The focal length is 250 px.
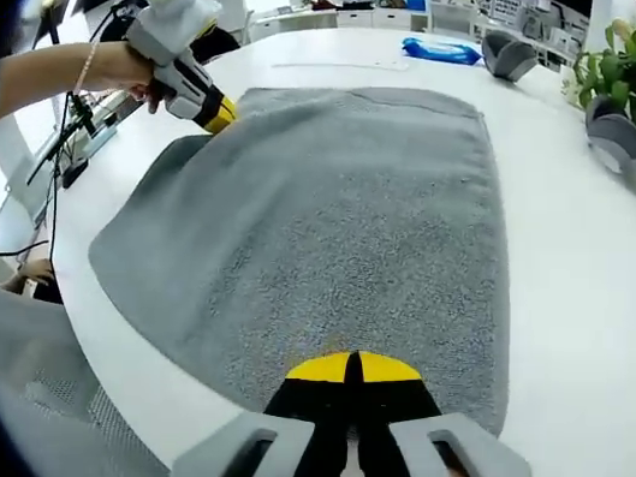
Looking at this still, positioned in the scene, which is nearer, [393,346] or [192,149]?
[393,346]

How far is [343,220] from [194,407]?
6.21 inches

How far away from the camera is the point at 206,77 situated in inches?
8.92

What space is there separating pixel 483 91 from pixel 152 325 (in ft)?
1.658

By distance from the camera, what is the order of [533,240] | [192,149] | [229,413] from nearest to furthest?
[229,413] < [533,240] < [192,149]

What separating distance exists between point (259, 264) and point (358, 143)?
14.3 cm

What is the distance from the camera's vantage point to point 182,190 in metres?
0.223

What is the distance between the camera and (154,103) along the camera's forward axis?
0.206 m

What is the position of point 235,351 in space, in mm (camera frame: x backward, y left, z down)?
(-131, 49, 64)

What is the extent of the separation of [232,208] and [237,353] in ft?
0.373

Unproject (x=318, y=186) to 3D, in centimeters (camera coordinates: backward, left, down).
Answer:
(-19.6, 0.0, -4.0)

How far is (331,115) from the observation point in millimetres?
260

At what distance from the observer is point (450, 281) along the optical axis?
0.133 metres

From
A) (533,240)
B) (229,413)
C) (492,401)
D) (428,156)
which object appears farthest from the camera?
(428,156)

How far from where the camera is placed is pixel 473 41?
4.897 feet

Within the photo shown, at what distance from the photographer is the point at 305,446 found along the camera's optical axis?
4.8 centimetres

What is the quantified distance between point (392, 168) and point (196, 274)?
0.172m

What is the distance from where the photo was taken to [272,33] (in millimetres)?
2356

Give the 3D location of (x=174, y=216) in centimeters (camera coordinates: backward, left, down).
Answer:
(-20.5, 13.1, -2.0)

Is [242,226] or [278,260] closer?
[278,260]

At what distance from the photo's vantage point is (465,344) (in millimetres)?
110

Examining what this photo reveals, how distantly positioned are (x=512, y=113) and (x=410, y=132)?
19.4cm

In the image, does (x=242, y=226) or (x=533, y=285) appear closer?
(x=533, y=285)
